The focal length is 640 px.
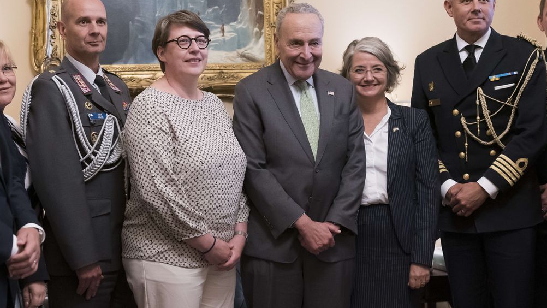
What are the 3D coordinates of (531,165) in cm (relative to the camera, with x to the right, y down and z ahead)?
(106, 5, 258)

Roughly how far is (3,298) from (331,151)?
1.25m

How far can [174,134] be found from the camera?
2.18 metres

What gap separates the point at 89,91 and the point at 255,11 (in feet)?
7.54

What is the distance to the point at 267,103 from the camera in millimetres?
2453

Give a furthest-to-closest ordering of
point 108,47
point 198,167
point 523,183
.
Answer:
point 108,47 > point 523,183 > point 198,167

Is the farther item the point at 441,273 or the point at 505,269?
the point at 441,273

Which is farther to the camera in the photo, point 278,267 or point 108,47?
point 108,47

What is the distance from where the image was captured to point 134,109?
7.34 ft

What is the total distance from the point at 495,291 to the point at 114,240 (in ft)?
4.99

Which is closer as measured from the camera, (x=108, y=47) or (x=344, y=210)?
(x=344, y=210)

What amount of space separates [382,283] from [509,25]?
9.96ft

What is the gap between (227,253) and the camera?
222 cm

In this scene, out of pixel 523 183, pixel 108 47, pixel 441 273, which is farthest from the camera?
pixel 108 47

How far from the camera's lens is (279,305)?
2.36m

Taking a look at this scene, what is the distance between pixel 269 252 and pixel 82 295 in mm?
684

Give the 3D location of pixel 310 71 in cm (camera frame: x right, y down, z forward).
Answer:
(15, -32, 249)

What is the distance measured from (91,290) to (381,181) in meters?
1.17

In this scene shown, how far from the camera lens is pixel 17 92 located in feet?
14.3

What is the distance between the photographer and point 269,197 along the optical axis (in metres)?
2.34

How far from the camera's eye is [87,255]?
2.18 meters

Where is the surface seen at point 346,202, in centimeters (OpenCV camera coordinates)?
(28, 18, 240)

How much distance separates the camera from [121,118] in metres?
2.47
